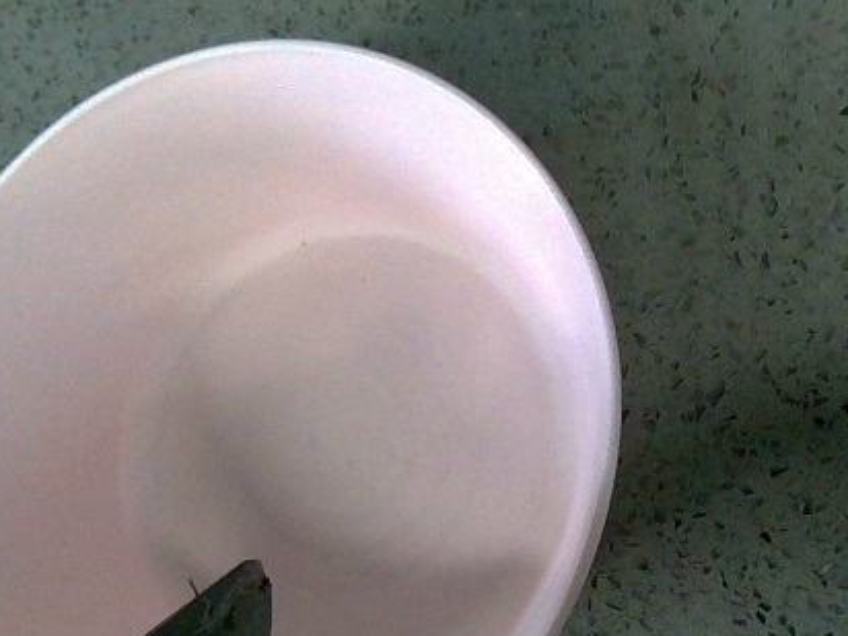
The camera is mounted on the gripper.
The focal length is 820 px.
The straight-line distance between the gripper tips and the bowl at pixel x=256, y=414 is 9.6 centimeters.
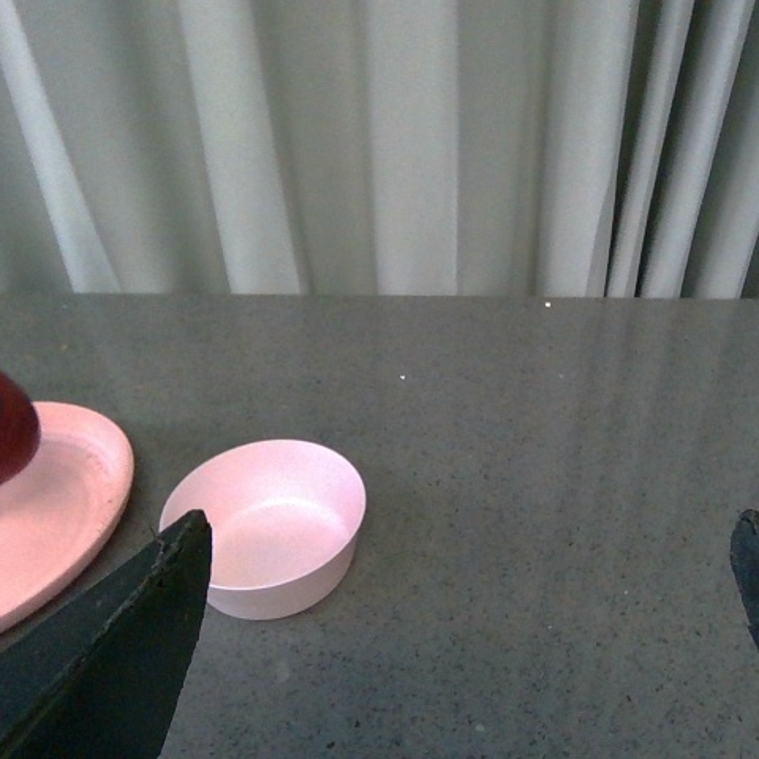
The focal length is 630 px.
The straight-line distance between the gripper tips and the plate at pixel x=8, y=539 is 42.3 centimeters.
